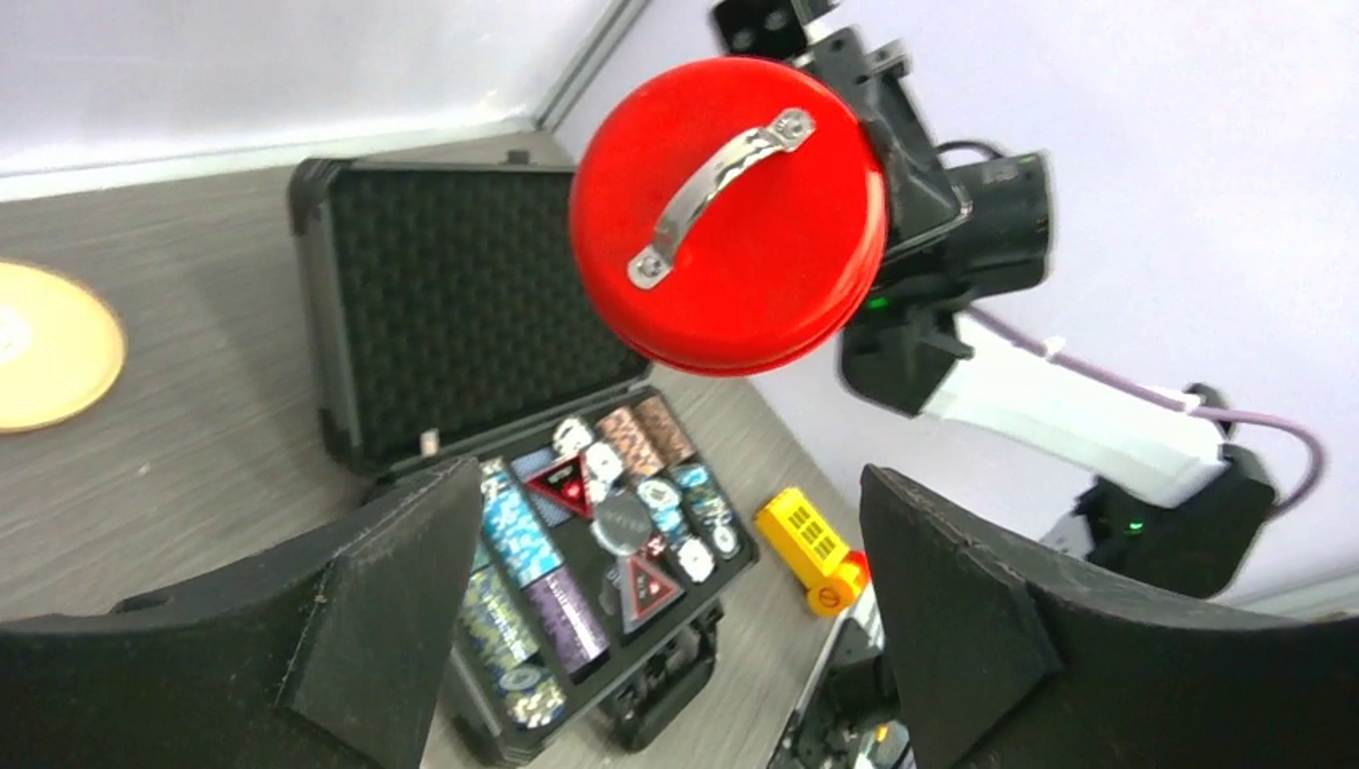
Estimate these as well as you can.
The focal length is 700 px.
- How far should the jaws open to grab the lid at [728, 193]?
A) 4 in B) 2 in
- A
